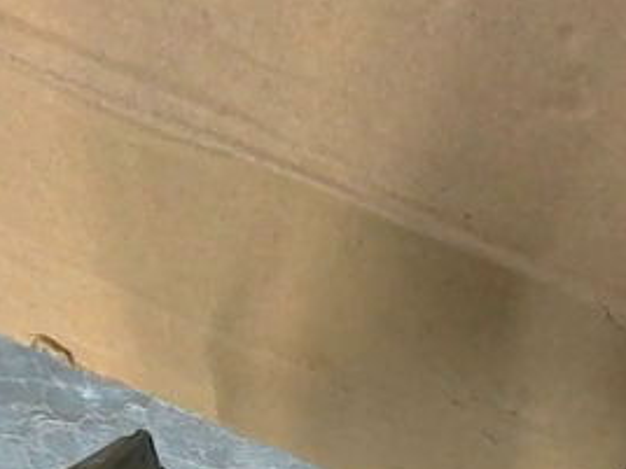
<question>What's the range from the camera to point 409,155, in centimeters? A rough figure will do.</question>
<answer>13 cm</answer>
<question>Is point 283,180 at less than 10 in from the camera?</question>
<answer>Yes</answer>
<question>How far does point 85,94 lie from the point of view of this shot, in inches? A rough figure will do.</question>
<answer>6 in</answer>
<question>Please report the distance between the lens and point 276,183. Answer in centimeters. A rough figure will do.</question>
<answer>14 cm</answer>
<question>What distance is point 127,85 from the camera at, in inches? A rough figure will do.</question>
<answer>6 in</answer>
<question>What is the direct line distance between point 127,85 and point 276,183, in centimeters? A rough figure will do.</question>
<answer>3 cm</answer>
